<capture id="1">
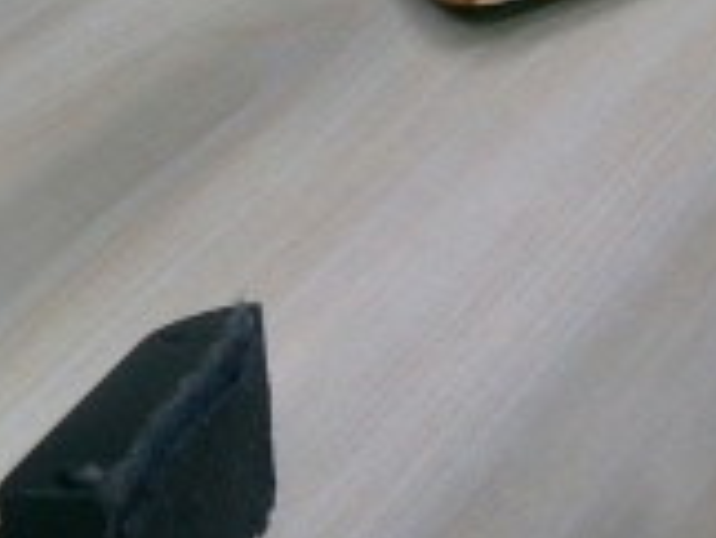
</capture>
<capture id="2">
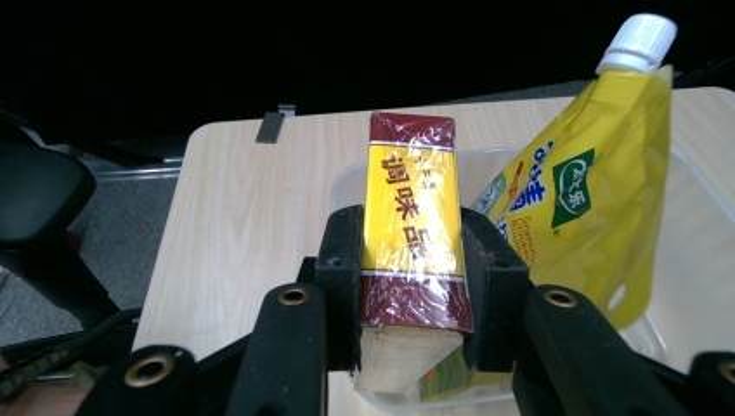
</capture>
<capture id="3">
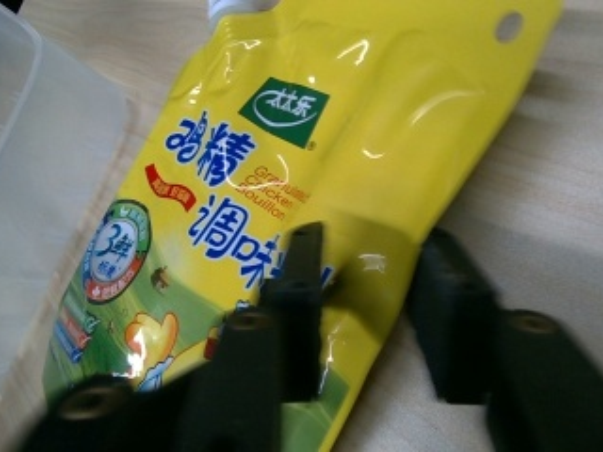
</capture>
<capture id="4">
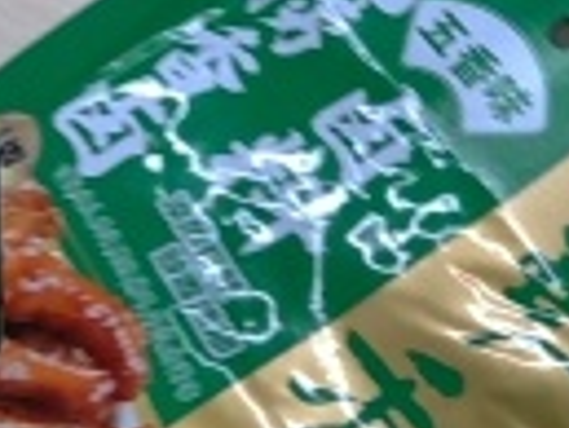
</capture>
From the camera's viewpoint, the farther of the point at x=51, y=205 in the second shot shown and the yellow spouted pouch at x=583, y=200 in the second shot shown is the point at x=51, y=205 in the second shot shown.
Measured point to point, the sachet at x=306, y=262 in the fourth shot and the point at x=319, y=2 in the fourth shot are 2.6 inches apart.
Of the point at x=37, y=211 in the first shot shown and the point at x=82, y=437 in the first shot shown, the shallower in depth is the point at x=82, y=437 in the first shot shown.
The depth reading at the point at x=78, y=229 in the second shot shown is 42.6 inches.
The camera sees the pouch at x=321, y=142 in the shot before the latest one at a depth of 4.5 inches.
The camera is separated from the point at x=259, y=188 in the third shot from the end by 14.0 inches.
